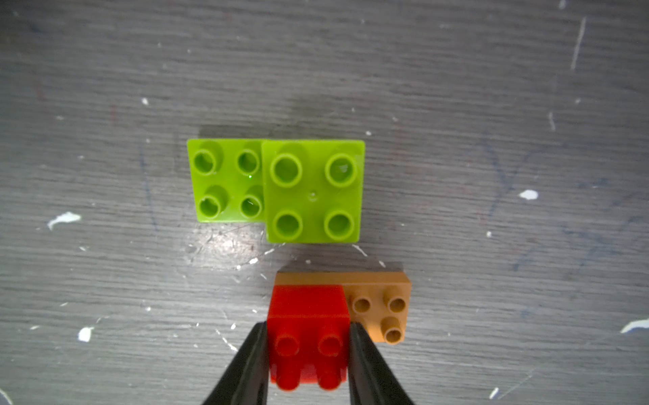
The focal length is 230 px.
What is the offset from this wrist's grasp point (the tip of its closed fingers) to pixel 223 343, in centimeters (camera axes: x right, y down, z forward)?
(-4.9, 1.8, 2.5)

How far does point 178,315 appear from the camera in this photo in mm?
115

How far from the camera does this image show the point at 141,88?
87mm

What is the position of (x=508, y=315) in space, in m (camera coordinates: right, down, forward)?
(0.097, 0.053, 0.115)

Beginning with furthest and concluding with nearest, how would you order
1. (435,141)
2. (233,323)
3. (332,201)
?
(233,323) > (435,141) > (332,201)

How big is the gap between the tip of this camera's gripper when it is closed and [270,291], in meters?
0.030

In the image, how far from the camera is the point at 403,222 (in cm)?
10.2

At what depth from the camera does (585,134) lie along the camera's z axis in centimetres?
9.1

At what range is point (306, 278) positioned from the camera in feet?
0.339

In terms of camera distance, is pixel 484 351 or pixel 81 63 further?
pixel 484 351

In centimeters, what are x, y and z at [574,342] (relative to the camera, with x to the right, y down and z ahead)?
(13.6, 6.8, 11.9)

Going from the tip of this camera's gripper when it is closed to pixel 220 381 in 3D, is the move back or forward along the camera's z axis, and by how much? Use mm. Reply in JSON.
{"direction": "back", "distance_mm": 30}

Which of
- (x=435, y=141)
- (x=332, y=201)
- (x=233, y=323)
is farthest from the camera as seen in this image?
(x=233, y=323)

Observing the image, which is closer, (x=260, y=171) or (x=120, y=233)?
(x=260, y=171)

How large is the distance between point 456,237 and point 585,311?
0.081 metres

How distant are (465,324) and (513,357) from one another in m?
0.036

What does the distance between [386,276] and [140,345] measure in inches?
5.20

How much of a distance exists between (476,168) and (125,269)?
0.540 ft

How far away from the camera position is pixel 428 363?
123 mm

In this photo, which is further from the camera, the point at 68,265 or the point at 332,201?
the point at 68,265

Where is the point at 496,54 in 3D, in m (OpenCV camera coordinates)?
(0.067, -0.052, 0.084)

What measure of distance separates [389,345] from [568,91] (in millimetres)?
129

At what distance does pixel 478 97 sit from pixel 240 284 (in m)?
0.127

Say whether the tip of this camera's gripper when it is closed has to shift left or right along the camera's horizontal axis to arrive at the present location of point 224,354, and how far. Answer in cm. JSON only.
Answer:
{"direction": "left", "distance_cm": 5.0}

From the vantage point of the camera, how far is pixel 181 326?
117mm

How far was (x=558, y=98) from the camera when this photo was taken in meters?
0.088

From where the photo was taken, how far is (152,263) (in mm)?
107
